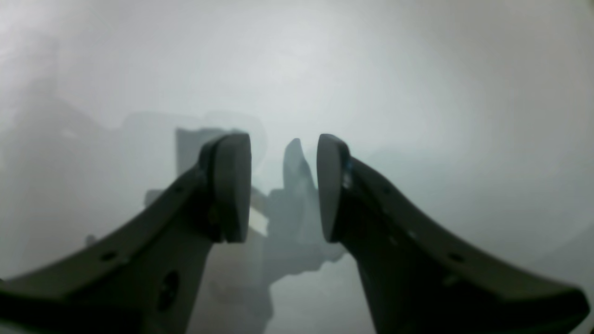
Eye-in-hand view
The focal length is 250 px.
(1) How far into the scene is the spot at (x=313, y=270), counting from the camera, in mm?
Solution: 174mm
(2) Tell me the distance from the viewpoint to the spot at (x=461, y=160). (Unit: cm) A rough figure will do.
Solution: 16cm
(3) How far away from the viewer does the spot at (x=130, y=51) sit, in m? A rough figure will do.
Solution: 0.13m
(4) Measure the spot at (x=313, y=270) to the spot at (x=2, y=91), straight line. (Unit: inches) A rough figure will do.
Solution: 8in
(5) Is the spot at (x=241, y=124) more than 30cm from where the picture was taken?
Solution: no
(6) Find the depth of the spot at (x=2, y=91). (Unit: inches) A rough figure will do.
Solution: 5in
